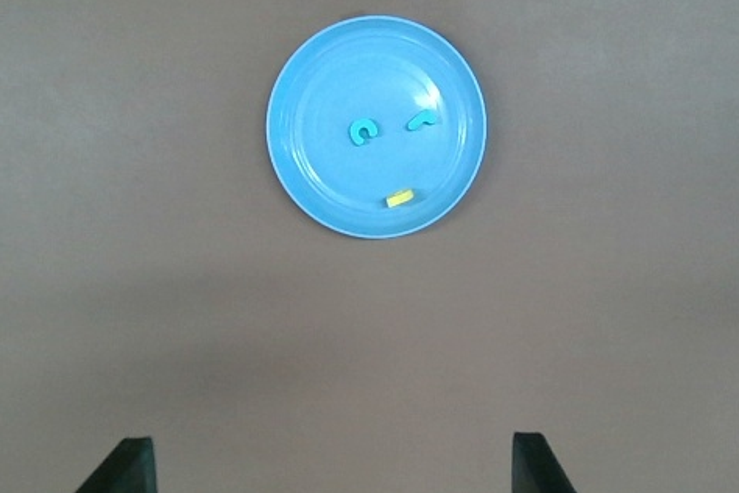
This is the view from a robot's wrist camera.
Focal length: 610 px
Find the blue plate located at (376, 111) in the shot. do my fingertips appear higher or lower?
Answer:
Lower
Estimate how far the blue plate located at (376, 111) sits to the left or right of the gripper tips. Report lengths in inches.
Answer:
0.4 in right
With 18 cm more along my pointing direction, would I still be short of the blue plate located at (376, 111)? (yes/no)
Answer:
Yes
